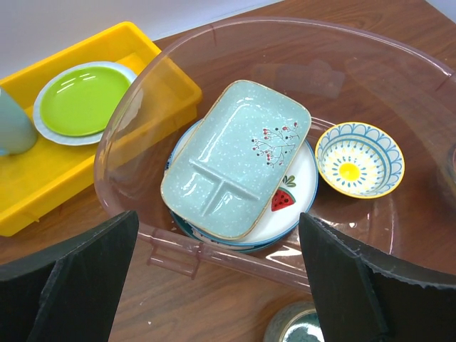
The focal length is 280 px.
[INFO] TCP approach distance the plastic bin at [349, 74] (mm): 295
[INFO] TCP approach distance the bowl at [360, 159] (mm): 224
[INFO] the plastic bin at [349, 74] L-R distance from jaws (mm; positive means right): 181
